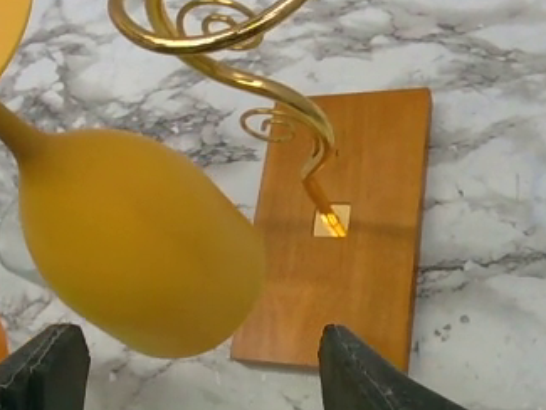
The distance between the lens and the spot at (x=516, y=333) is 420 mm.
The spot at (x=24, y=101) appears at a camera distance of 679 mm.
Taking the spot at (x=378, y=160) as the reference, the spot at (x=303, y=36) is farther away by 103 mm.
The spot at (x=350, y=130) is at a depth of 503 mm.
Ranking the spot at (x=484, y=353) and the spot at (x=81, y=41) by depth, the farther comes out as the spot at (x=81, y=41).
